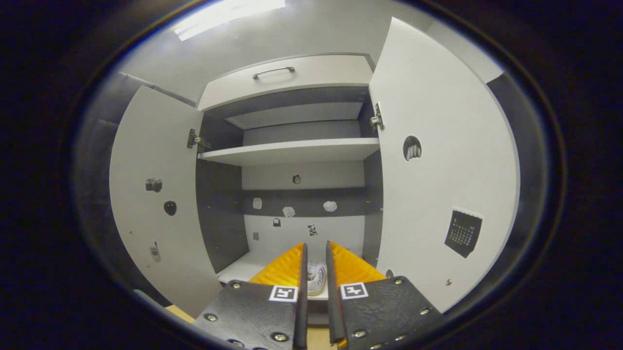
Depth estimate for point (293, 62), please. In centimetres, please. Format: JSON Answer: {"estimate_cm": 32.3}
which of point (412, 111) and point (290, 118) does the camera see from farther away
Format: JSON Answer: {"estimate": "point (290, 118)"}
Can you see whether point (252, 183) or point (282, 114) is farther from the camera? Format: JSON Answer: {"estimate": "point (252, 183)"}
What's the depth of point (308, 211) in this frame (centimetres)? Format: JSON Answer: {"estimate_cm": 57.5}
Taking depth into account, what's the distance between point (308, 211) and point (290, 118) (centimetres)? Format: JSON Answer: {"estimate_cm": 40.6}
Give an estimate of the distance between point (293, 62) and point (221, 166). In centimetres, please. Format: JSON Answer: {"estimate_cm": 45.3}
